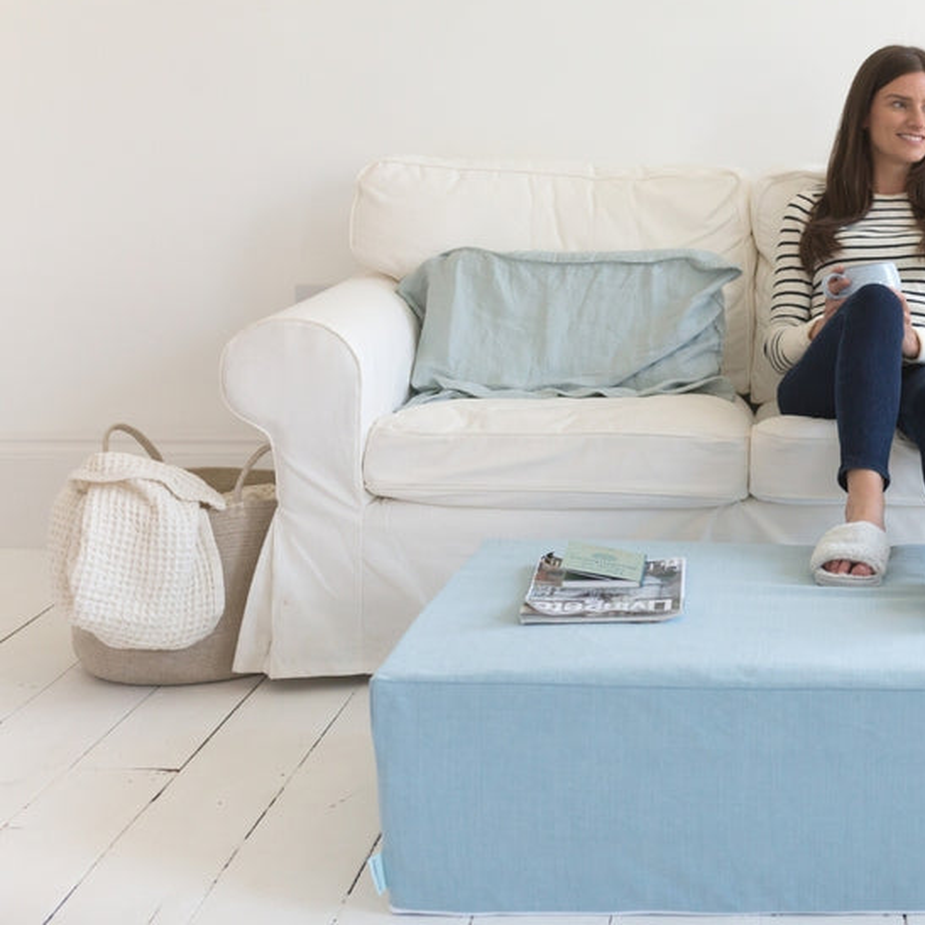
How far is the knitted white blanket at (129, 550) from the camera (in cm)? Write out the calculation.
Edge pixels: (139, 454), (139, 651)
Actual span ≈ 32.3 cm
Span in the image = 651 - 454 = 197 px
Focal length ≈ 1520 px
Depth = focal length * actual span / span in the image = 1520 * 32.3 / 197 = 249.2 cm
